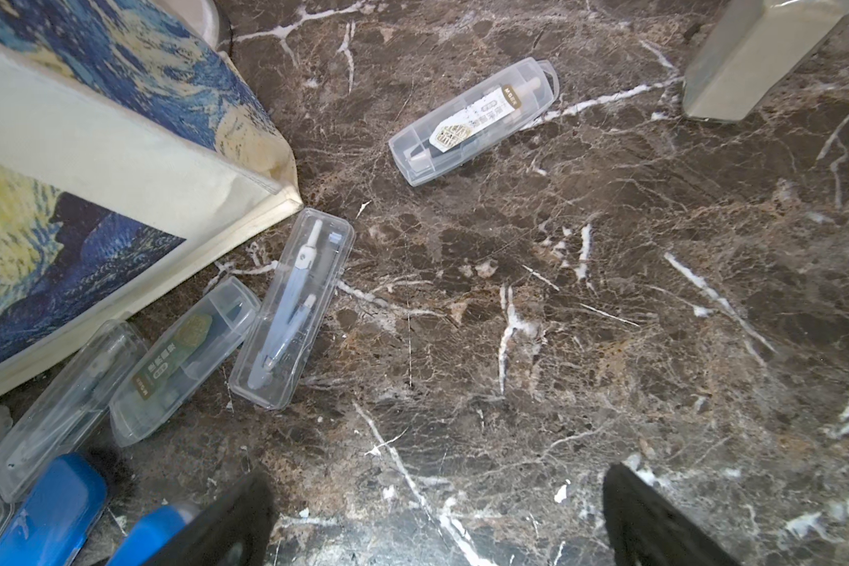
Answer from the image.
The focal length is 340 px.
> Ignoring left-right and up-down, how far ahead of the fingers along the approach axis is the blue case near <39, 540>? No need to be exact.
Roughly 0.08 m.
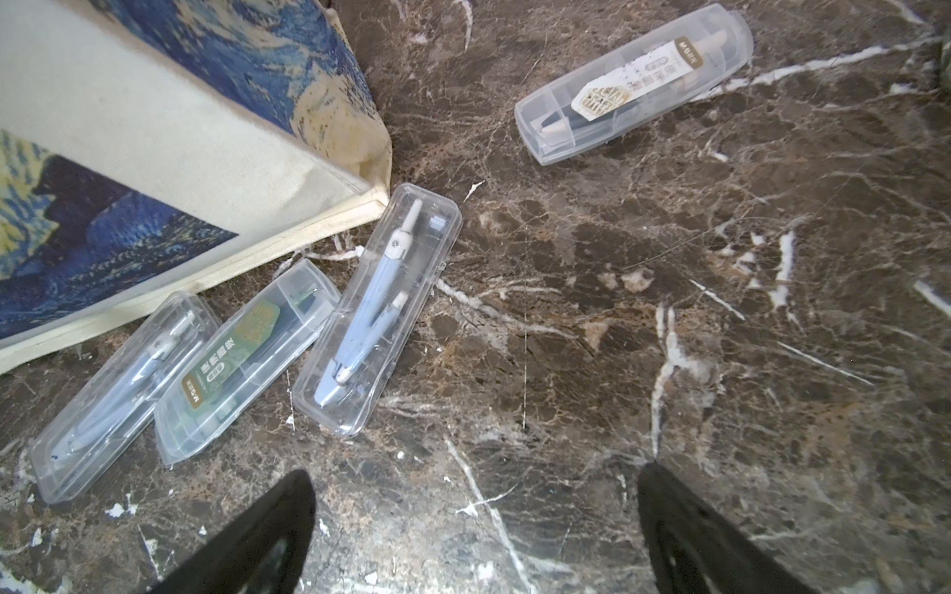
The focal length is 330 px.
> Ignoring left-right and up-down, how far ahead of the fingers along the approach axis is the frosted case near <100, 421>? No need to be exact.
Roughly 0.09 m.
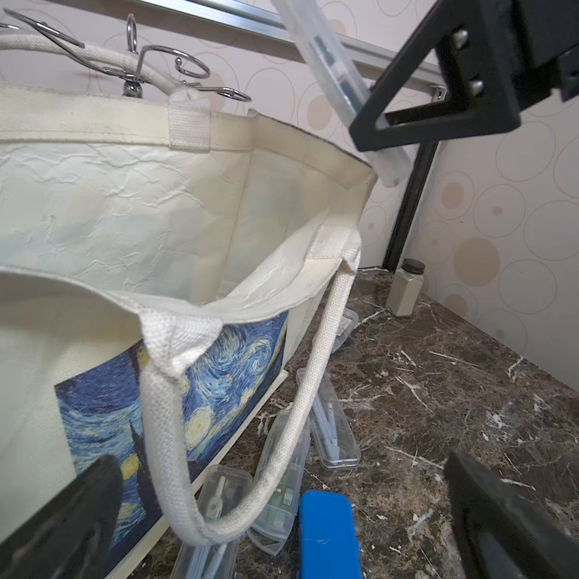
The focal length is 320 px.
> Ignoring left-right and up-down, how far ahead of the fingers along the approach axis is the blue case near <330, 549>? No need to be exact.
Roughly 0.09 m.
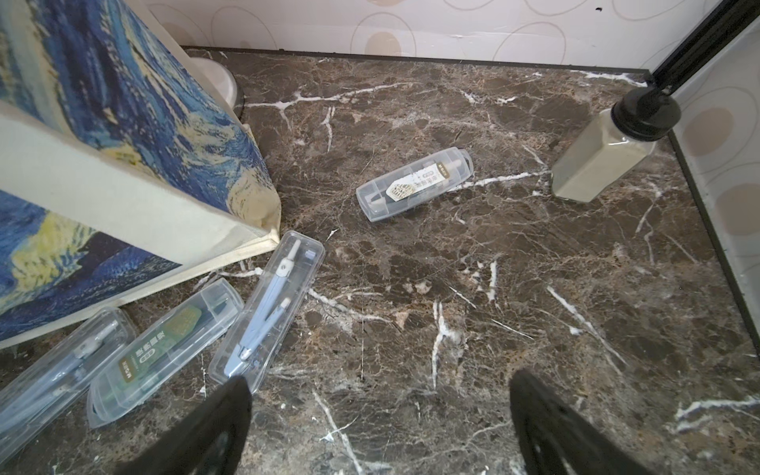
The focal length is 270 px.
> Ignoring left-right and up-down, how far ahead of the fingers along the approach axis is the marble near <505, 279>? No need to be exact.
Roughly 0.16 m.
